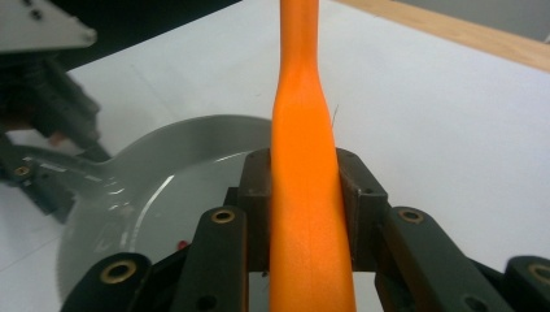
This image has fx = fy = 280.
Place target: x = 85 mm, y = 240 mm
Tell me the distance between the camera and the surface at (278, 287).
7.1 cm

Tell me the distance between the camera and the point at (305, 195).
8.4 cm

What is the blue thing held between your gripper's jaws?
It's orange, not blue; it looks like a handle.

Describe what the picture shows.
A dark gripper holds a long orange handle-like object over a white surface, with a round grey pan-like dish beneath it and part of another robot arm at the left.

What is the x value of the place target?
The x value of the place target is 85 mm.

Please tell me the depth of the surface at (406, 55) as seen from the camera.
31.2 cm

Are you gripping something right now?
Yes, there is an object held between your jaws.

